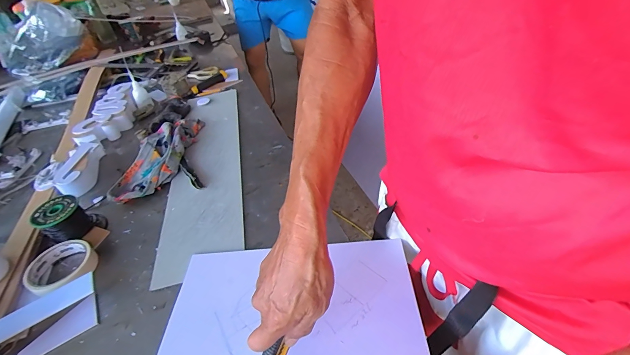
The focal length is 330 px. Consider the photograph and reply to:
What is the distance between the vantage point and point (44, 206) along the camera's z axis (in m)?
0.532

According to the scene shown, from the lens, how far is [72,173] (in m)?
0.633

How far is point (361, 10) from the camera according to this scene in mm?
327

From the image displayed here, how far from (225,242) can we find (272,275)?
21.8cm

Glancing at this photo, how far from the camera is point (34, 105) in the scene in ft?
3.299

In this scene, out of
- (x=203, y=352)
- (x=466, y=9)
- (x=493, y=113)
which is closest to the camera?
(x=466, y=9)

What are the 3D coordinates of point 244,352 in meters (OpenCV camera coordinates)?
(-0.082, 0.204, 0.381)

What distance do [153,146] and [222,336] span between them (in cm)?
43.6

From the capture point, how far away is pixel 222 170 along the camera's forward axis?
0.652 metres

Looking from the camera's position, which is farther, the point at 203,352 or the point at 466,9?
the point at 203,352

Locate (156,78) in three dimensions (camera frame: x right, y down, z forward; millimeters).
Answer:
(-513, -321, 1056)

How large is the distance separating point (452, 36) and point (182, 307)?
436mm

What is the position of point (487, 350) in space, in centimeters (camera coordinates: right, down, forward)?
(20.3, 20.4, 38.5)

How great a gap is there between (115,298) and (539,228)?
0.514 meters

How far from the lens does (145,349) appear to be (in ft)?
1.316

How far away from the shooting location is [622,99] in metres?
0.139

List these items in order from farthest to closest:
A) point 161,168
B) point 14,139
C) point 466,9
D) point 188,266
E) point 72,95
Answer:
point 72,95, point 14,139, point 161,168, point 188,266, point 466,9

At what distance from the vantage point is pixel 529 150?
18.6 centimetres

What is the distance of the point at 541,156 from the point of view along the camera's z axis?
18.4 centimetres

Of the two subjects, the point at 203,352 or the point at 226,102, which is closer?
the point at 203,352

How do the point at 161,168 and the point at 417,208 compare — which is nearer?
the point at 417,208

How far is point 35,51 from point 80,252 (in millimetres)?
1061

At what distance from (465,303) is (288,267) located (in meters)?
0.171
